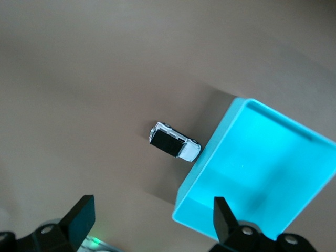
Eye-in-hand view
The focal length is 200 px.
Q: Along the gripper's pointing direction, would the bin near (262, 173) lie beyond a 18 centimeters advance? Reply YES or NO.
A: YES
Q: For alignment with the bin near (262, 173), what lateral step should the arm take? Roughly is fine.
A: 22 centimeters to the right
